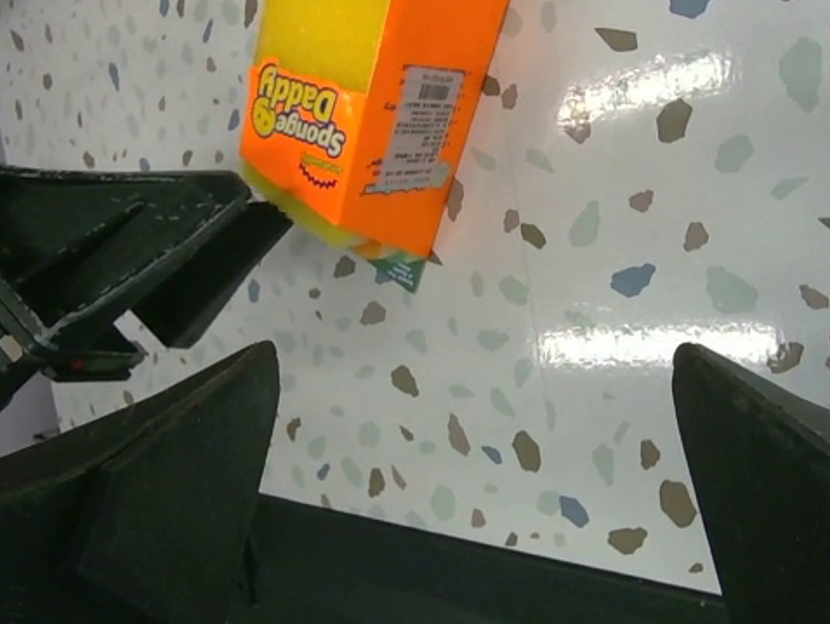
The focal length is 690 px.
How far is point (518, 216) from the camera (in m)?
0.289
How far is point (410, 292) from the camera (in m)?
0.336
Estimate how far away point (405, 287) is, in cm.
33.7
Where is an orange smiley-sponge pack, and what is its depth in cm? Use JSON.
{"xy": [384, 13], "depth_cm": 23.0}
